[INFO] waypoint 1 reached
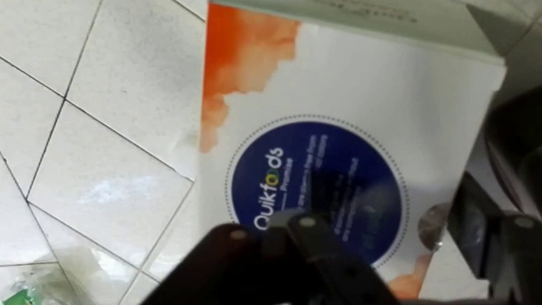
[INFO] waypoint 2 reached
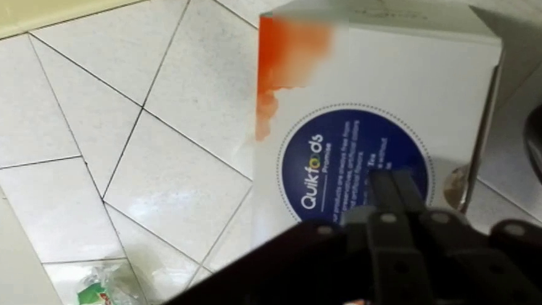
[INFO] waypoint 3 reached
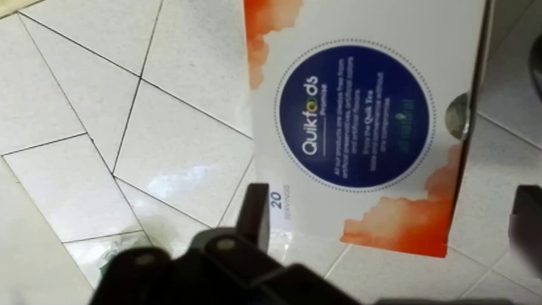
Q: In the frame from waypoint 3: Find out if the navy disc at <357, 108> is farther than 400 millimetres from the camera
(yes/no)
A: no
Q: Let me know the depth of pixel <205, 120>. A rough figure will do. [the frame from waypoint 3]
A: 374 millimetres
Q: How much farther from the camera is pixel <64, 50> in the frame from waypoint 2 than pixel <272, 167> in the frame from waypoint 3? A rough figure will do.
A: 154 millimetres
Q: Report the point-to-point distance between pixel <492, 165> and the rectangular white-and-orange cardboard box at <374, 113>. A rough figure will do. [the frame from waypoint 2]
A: 172 millimetres
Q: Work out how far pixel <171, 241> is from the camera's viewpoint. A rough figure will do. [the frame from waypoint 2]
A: 425 millimetres
